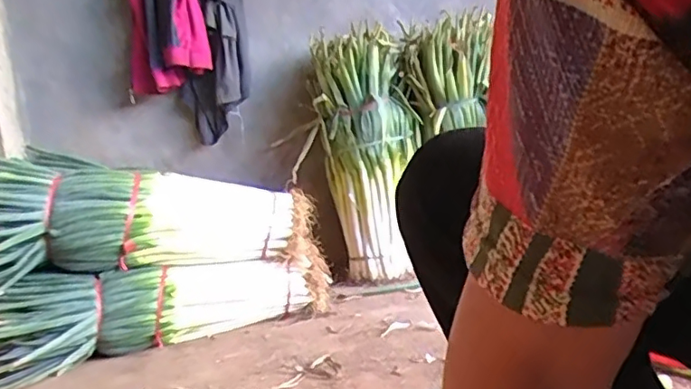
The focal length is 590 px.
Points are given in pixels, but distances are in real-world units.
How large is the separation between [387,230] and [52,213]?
94.0 cm

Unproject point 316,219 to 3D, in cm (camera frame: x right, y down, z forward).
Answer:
(-8.6, 7.3, 173.2)

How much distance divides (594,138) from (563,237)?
41 mm

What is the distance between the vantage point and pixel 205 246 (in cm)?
155.8

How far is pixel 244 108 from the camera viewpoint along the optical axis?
190.7cm

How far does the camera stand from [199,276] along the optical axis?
152.8 centimetres

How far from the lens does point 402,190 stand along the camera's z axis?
441mm

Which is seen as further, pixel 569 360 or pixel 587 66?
pixel 569 360

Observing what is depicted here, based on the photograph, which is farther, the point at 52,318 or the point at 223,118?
the point at 223,118

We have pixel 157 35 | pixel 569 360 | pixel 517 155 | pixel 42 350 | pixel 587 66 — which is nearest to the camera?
pixel 587 66

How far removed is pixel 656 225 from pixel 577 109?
0.173 ft

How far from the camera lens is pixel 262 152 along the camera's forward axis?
1934mm

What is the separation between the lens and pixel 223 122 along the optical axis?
189.8 cm

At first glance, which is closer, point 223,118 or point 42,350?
point 42,350

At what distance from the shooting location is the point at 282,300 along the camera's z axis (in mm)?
1599

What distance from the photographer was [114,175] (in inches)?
61.23

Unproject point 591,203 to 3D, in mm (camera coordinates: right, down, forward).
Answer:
(89, 3, 214)

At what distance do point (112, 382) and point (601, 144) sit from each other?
4.304 ft

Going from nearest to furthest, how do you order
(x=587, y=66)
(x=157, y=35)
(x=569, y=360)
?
(x=587, y=66)
(x=569, y=360)
(x=157, y=35)

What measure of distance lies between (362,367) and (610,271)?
1.06 m

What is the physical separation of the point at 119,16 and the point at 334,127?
67.0cm

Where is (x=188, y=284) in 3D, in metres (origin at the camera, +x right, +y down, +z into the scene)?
(-0.403, 0.231, 1.514)

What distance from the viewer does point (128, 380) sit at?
129.7 cm
